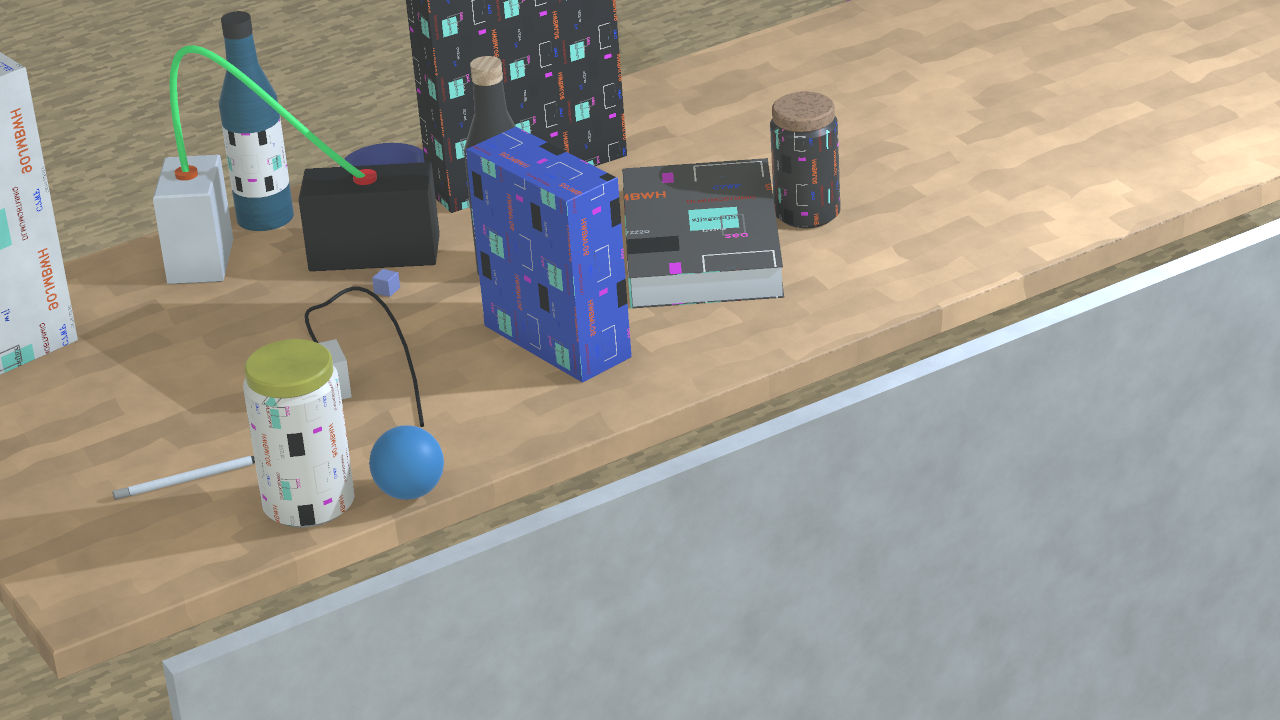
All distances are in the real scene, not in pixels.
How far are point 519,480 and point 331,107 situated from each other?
220.1cm

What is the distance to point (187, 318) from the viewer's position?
3.055 meters

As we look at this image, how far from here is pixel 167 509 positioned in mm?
2774

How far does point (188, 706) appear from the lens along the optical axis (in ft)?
7.391

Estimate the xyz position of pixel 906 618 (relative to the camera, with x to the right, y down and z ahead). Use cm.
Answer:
(22.7, 22.1, 262.3)

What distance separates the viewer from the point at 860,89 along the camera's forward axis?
11.076 feet

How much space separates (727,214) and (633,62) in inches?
75.13

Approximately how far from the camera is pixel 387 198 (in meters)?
3.069

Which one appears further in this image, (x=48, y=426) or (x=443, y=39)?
(x=443, y=39)

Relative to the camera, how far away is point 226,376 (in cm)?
295.9

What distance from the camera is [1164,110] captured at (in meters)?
3.290

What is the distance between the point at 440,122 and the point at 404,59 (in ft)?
6.263

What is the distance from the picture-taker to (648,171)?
3176mm

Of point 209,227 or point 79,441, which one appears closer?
point 79,441

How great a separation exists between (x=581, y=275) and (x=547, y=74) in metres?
0.397

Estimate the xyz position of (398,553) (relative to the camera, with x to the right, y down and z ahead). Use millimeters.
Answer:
(-303, 243, 3860)

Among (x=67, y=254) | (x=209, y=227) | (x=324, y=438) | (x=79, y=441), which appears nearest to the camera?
(x=324, y=438)

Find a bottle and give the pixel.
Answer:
(252, 135)
